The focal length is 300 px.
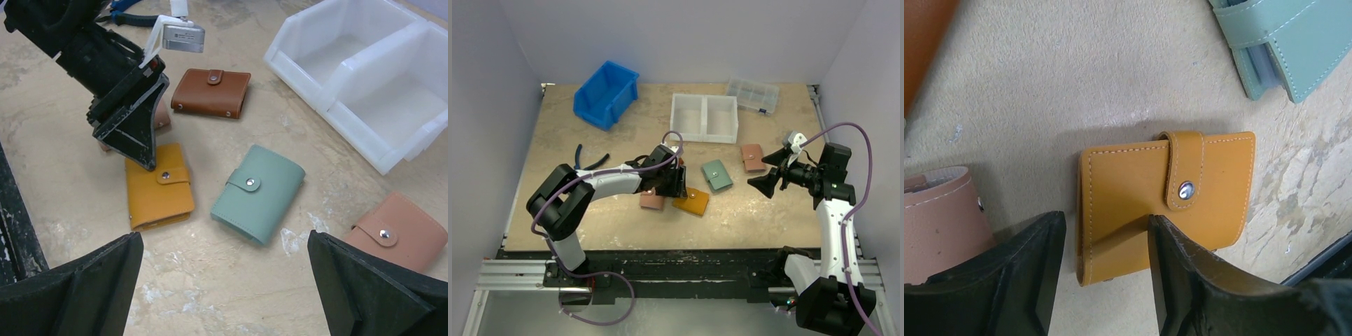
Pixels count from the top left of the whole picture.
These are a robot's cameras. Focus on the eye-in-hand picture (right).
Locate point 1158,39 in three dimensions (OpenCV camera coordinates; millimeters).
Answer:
(14, -61, 144)

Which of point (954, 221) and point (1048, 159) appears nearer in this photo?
point (954, 221)

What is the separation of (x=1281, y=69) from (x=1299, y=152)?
0.10 meters

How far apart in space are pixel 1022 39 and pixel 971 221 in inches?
2.91

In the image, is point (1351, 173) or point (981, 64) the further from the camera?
point (1351, 173)

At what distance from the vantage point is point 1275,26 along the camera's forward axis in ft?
0.45

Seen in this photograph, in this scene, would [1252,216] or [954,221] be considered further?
[1252,216]

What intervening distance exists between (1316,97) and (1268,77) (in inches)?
2.89

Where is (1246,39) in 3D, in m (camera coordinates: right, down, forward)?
(0.056, -0.061, 0.143)

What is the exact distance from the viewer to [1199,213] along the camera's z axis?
0.17 metres

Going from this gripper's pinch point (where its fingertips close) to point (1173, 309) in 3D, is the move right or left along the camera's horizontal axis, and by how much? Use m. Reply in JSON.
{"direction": "right", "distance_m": 0.024}

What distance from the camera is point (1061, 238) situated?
0.447ft

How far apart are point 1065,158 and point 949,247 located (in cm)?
6.0

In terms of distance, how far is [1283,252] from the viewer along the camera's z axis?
0.875ft

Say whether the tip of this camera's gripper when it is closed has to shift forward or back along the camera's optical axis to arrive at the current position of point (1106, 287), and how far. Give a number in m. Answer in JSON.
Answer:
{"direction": "forward", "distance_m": 0.036}

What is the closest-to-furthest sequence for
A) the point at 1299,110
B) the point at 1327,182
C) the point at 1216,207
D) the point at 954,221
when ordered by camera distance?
the point at 954,221 < the point at 1216,207 < the point at 1299,110 < the point at 1327,182

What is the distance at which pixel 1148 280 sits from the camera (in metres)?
0.20

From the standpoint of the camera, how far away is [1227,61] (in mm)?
167

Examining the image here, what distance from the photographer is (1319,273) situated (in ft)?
1.03

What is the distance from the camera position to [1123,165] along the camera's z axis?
0.13m

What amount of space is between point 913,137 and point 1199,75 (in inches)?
5.32

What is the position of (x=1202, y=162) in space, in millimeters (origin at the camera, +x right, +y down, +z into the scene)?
(37, -3, 151)

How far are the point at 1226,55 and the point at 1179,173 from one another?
0.240 feet

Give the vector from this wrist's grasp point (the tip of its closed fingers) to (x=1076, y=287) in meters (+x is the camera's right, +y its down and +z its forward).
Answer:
(-0.019, 0.044, 0.025)

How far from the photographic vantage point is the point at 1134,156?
0.445ft

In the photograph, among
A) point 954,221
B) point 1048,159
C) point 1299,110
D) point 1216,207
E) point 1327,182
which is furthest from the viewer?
point 1327,182

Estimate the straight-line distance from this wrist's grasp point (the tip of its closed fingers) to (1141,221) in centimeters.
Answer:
1.8
